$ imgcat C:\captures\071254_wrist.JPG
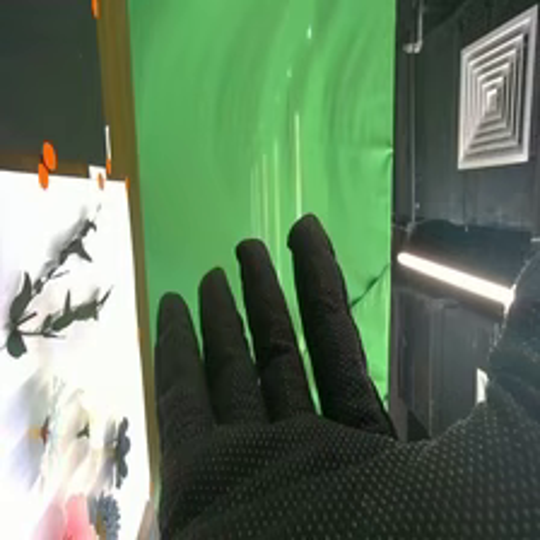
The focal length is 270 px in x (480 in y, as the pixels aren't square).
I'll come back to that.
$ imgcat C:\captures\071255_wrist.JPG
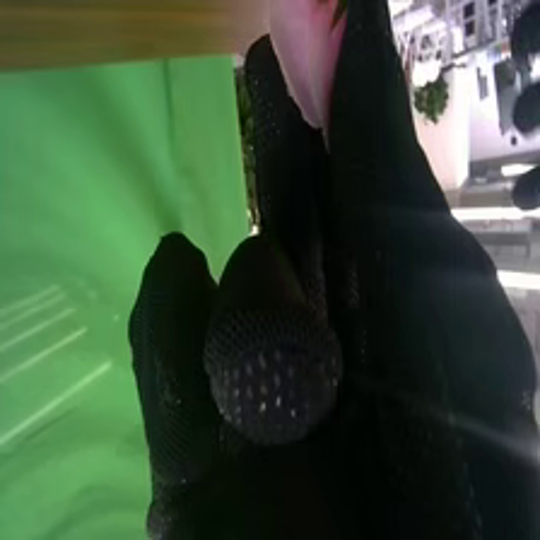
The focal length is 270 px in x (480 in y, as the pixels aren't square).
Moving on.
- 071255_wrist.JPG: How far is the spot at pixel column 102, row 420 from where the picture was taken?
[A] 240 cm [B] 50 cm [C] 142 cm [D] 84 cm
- D
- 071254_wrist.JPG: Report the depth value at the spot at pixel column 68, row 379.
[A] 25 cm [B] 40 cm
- A
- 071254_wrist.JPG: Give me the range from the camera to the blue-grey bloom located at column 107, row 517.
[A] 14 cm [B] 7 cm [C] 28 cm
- C
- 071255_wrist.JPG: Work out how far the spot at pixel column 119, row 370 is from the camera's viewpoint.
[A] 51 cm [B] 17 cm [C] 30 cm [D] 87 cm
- D
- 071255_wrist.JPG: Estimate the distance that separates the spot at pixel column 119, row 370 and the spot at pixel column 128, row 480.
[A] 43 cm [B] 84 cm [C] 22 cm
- C
